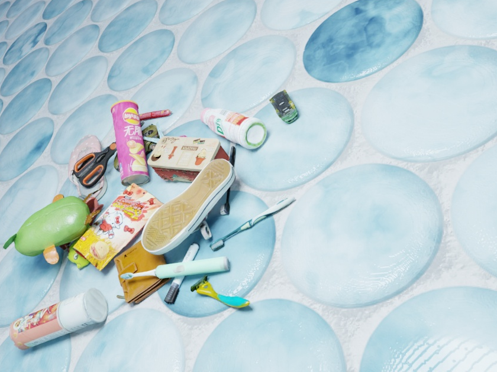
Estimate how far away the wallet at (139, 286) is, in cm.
112.2
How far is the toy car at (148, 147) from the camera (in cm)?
139.8
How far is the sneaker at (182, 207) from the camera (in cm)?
109.1
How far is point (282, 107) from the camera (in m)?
1.153
